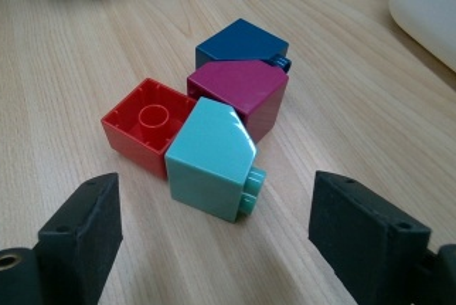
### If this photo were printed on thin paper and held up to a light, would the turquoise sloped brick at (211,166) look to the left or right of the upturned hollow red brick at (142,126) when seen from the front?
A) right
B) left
A)

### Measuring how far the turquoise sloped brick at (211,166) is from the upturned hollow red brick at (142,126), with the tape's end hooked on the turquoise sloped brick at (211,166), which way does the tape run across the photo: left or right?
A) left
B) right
A)

